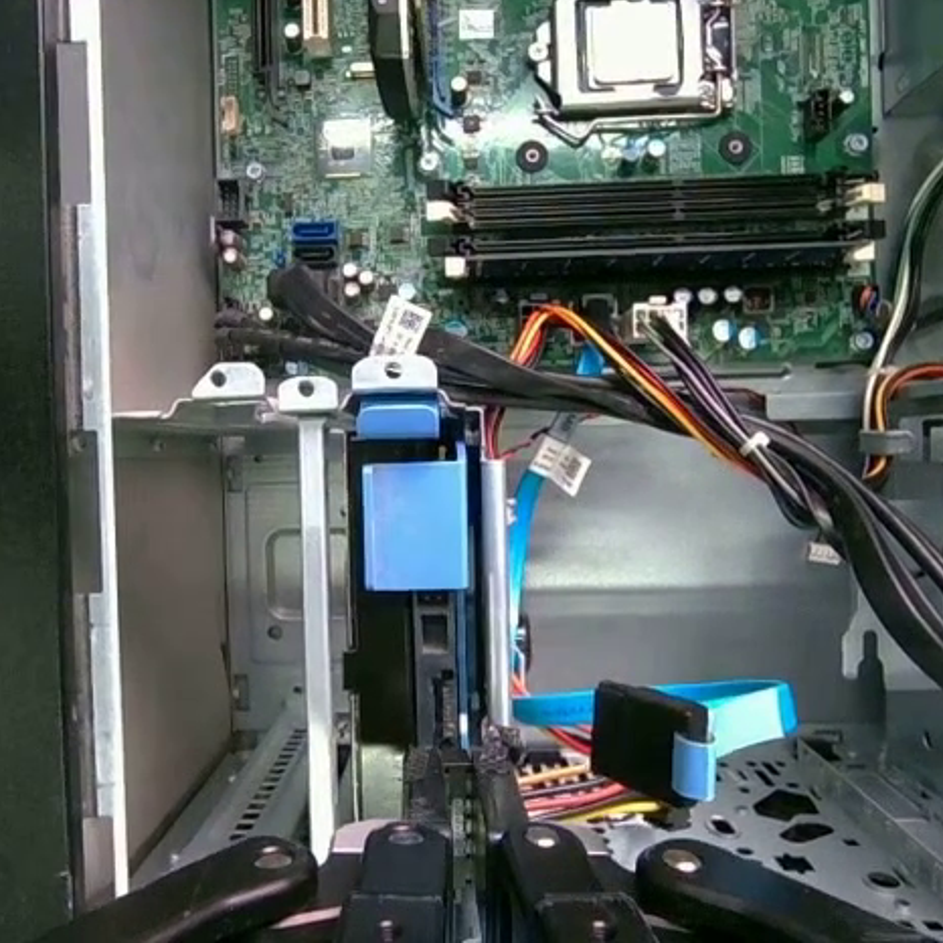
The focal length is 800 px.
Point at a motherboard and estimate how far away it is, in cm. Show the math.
Pixel: (478, 144)
Opposite edges: (219, 168), (873, 168)
Size in the image = 873 - 219 = 654 px
Physical size ≈ 24.2 cm
Distance = focal length × physical size / size in the image = 800 × 24.2 / 654 = 29.6 cm
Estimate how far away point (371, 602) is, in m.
0.168
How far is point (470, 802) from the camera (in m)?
0.138
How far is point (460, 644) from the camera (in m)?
0.170
